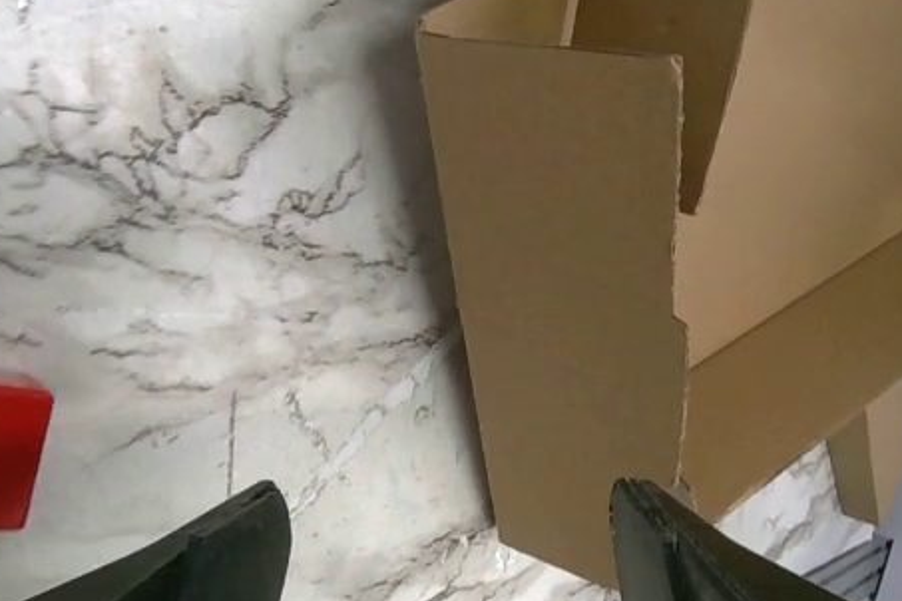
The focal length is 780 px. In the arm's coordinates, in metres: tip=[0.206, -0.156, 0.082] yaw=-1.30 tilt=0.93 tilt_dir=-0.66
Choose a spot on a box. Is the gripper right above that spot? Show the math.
Box: pixel (751, 150)
Where the gripper would land: (247, 401)
Offset right in the picture ≈ 0.183 m
Offset up in the picture ≈ 0.053 m
Picture right, in the arm's axes = (cos(yaw), sin(yaw)) = (cos(-1.30), sin(-1.30)) = (0.267, -0.964)
Picture up, in the arm's axes = (-sin(yaw), cos(yaw)) = (0.964, 0.267)
Move = offset right × picture right + offset up × picture up = 0.183 × (0.267, -0.964) + 0.053 × (0.964, 0.267) = (0.100, -0.162) m
Target = tip + move = (0.206, -0.156) + (0.100, -0.162) = (0.306, -0.318) m
Length of the move = √(0.100² + (-0.162)²) = 0.190 m
Lined up (within 0.02 m)? 0.190 ≥ 0.02, so no
